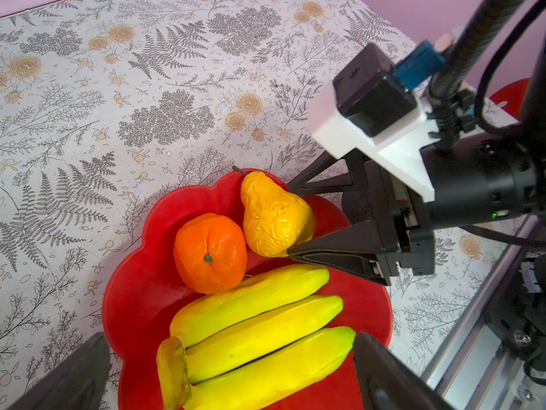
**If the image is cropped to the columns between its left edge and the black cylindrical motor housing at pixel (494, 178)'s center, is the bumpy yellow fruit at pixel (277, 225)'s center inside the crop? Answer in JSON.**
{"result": "yes"}

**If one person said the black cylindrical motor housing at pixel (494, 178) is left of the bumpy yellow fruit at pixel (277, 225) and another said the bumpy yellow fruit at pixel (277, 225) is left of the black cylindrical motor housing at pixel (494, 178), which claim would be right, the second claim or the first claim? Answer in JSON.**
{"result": "the second claim"}

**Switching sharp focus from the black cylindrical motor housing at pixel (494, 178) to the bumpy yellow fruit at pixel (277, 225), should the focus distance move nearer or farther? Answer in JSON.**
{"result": "farther"}

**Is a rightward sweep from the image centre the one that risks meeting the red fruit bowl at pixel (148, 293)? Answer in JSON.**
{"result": "no"}

